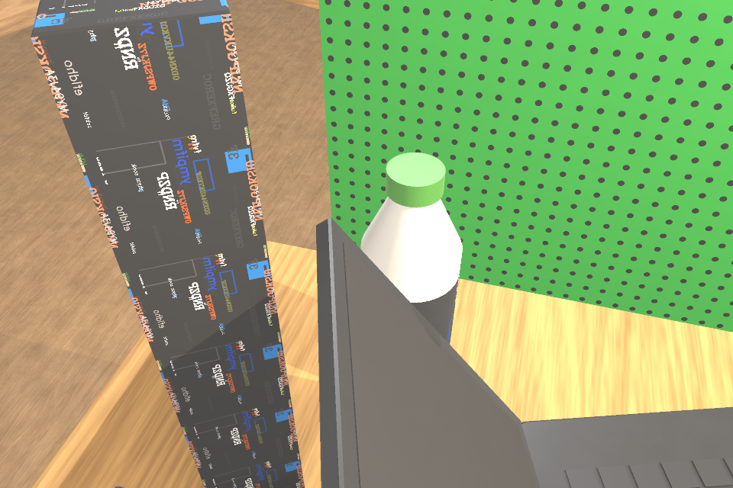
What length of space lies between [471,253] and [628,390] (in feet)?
1.583

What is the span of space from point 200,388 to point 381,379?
0.309 ft

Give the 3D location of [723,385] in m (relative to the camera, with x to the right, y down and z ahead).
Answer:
(0.241, 0.096, 0.413)

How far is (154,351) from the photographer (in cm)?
25.0

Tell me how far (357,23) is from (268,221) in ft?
3.879

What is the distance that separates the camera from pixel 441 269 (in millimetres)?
325

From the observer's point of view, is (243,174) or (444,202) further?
(444,202)

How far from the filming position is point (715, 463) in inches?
14.06

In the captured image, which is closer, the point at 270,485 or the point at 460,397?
the point at 460,397

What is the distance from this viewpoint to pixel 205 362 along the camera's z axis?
0.866ft

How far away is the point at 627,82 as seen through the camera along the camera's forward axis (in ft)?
2.173

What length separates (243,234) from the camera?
0.738 ft

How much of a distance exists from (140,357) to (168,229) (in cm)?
25.3

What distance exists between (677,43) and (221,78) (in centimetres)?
58.8

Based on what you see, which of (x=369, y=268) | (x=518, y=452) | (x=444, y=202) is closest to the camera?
(x=369, y=268)

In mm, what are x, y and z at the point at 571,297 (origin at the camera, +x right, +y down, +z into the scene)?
(297, 78, 885)

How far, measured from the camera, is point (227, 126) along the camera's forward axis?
0.195 meters

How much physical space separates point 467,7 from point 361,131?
21.3 cm

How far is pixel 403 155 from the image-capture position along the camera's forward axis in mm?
318

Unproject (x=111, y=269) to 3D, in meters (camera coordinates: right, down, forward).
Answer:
(-0.705, 0.071, 1.688)

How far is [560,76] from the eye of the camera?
67.9 centimetres

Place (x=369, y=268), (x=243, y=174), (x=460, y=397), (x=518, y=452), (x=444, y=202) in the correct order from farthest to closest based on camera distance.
(x=444, y=202) > (x=518, y=452) > (x=460, y=397) > (x=369, y=268) > (x=243, y=174)
